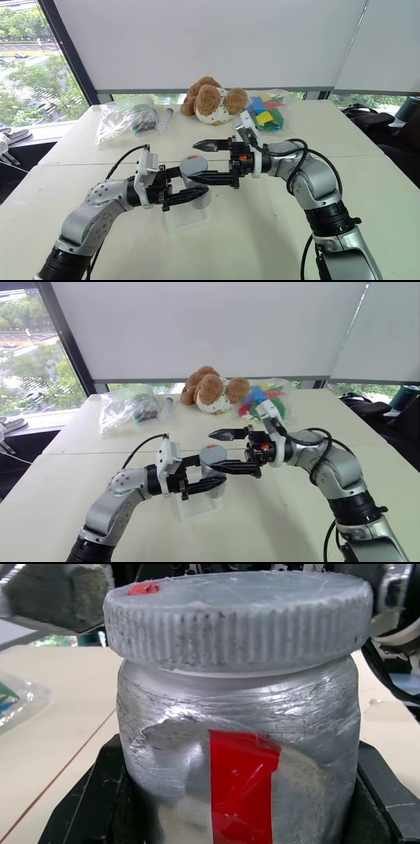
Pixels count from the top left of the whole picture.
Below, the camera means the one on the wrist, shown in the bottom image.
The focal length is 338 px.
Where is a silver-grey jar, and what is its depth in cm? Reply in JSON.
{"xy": [181, 787], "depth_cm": 6.2}
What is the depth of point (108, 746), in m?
0.08
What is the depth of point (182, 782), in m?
0.06
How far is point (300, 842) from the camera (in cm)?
6.4
